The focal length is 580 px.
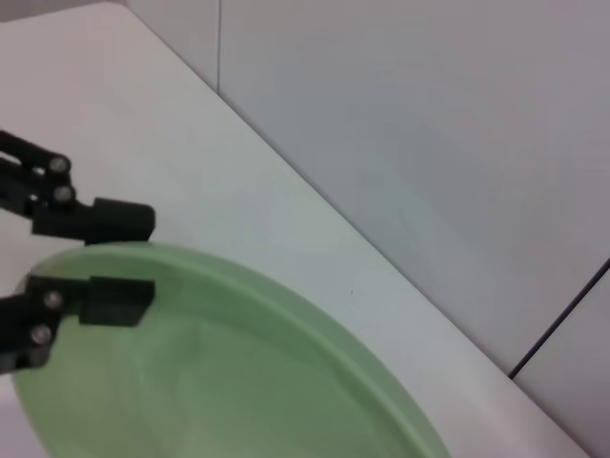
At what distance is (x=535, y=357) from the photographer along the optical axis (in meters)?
0.367

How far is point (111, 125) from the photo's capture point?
1.551 ft

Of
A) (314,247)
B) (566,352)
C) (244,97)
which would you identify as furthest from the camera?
(244,97)

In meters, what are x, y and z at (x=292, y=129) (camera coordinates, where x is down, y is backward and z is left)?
(-0.082, -0.468, 0.016)

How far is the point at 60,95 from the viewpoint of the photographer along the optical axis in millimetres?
487

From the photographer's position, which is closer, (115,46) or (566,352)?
(566,352)

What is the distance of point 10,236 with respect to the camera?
377 millimetres

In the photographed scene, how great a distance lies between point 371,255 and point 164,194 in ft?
0.528

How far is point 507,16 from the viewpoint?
292mm

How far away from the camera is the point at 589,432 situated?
0.357m

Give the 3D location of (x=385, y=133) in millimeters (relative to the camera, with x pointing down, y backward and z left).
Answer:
(-65, -389, -50)

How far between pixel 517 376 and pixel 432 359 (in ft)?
0.191

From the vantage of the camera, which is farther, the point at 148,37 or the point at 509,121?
the point at 148,37

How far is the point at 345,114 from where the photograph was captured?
0.412 metres

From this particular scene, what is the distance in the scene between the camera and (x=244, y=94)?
1.648 feet

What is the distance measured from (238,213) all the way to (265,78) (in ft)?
0.385

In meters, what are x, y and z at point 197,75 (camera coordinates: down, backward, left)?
(-0.145, -0.543, 0.106)

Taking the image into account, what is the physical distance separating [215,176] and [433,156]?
17.6cm

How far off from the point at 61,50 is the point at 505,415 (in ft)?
1.563

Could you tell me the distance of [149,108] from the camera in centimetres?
49.6

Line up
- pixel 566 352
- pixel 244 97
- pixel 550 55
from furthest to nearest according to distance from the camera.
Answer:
pixel 244 97, pixel 566 352, pixel 550 55

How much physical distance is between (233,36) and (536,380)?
1.140 ft
